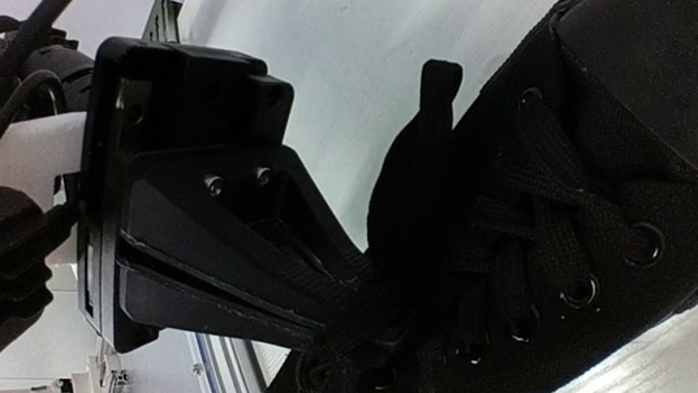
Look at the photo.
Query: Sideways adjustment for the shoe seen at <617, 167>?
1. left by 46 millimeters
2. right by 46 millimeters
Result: 2.
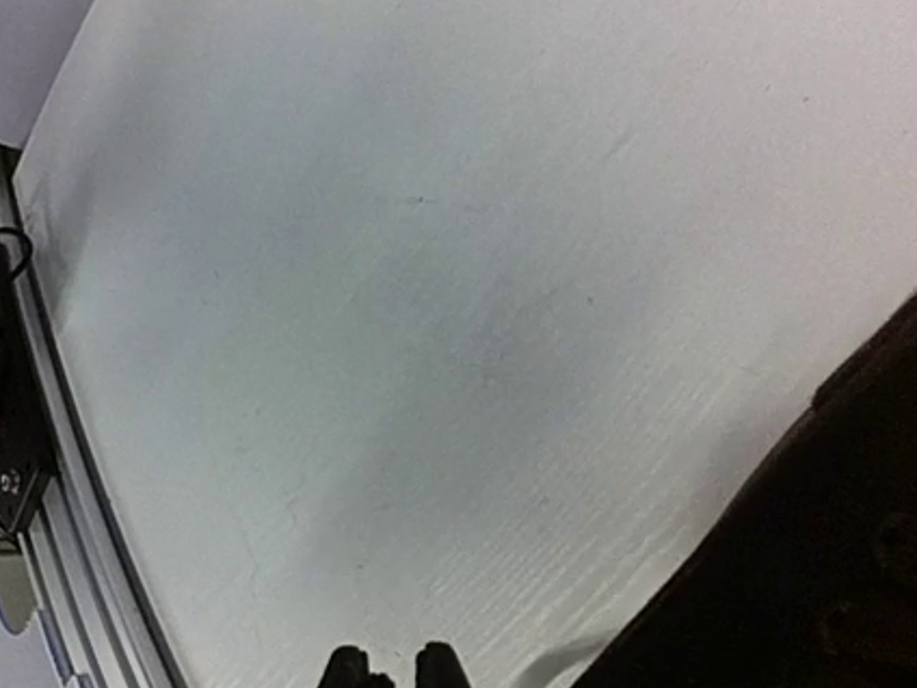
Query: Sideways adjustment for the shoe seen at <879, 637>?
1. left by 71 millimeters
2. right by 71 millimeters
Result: 2.
